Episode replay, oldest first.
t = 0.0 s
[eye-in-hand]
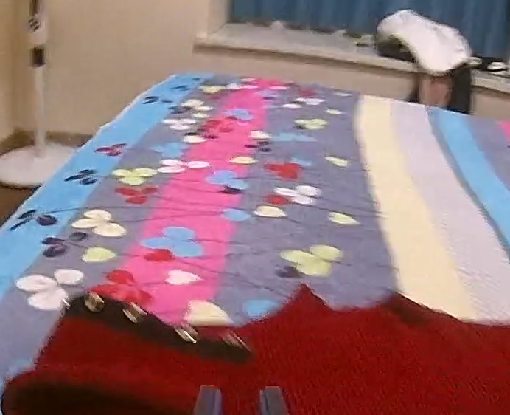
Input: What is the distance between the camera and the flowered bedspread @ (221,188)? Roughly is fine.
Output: Measured from the camera, the flowered bedspread @ (221,188) is 31 inches away.
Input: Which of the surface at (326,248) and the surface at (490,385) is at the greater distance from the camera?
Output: Of the surface at (326,248) and the surface at (490,385), the one farther from the camera is the surface at (326,248).
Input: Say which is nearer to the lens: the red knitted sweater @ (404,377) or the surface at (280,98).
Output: Between the red knitted sweater @ (404,377) and the surface at (280,98), the one more in the foreground is the red knitted sweater @ (404,377).
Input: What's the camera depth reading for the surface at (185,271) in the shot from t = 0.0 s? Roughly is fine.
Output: The camera sees the surface at (185,271) in the shot from t = 0.0 s at a depth of 23 inches.
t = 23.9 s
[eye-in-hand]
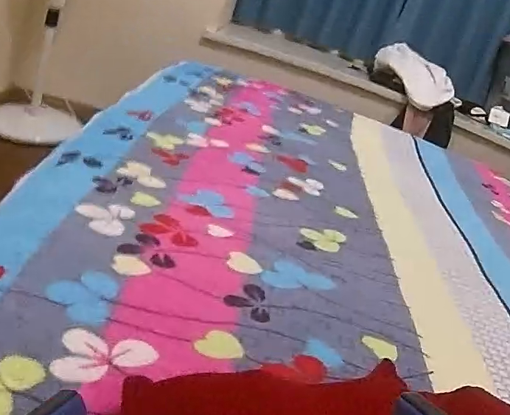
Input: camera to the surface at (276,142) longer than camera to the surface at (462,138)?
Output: No
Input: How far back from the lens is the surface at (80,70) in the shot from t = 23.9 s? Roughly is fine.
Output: From where the picture was taken, the surface at (80,70) in the shot from t = 23.9 s is about 83 inches away.
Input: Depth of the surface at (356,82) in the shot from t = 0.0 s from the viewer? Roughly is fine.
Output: The range from the camera to the surface at (356,82) in the shot from t = 0.0 s is 82 inches.
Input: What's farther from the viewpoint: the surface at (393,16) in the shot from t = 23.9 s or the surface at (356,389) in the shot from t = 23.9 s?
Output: Looking at the surface at (393,16) in the shot from t = 23.9 s and the surface at (356,389) in the shot from t = 23.9 s, the one further back is the surface at (393,16) in the shot from t = 23.9 s.
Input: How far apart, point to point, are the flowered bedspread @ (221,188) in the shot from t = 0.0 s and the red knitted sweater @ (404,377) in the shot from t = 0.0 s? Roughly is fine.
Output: The estimated distance from the red knitted sweater @ (404,377) in the shot from t = 0.0 s to the flowered bedspread @ (221,188) in the shot from t = 0.0 s is 17 inches.
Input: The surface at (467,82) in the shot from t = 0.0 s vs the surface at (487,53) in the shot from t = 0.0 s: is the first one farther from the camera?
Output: No
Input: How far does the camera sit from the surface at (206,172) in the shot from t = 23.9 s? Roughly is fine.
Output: The camera is separated from the surface at (206,172) in the shot from t = 23.9 s by 33 inches.
